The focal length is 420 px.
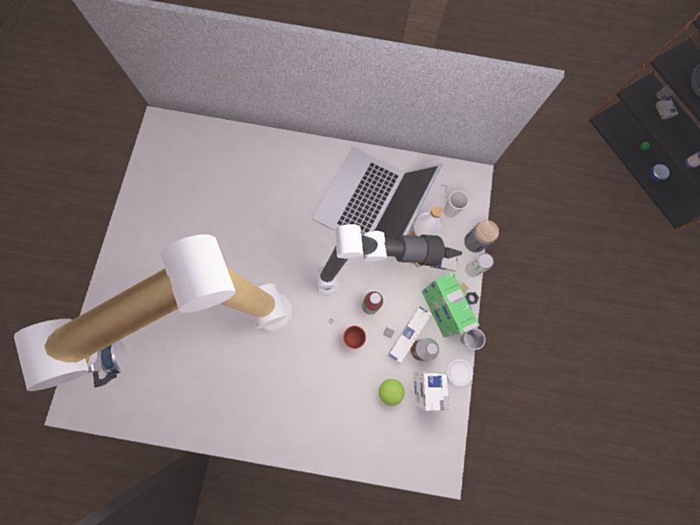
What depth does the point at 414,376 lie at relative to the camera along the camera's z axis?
52.28 inches

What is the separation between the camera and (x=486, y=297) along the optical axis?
2052mm

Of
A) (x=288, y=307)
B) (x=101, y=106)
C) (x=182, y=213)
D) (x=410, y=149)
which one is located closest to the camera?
(x=288, y=307)

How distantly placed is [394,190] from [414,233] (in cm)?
23.9

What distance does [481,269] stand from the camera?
51.38 inches

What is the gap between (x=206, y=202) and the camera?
145.7 cm

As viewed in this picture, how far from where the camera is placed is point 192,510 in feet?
5.692

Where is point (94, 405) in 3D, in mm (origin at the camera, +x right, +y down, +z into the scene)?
(-795, 444, 1294)

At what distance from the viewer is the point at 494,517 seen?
1829mm

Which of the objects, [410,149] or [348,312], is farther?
[410,149]

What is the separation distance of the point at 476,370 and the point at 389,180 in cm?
104.3

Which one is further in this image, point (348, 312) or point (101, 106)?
point (101, 106)

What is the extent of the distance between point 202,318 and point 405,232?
2.344 feet

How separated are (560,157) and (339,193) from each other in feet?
4.725

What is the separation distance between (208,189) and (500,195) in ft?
4.821

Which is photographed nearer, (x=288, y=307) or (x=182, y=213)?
(x=288, y=307)

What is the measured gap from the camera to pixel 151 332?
1351 millimetres

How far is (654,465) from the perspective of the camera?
1.899 metres

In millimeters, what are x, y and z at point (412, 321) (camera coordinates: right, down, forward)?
(202, 191, 1345)

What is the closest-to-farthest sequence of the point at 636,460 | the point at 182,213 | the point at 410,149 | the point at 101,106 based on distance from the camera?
the point at 182,213 → the point at 410,149 → the point at 636,460 → the point at 101,106

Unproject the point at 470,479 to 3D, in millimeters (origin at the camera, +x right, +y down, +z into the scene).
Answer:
(537, 971, 1860)

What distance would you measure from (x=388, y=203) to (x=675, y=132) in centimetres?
160.4

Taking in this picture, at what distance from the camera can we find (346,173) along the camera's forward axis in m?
1.486
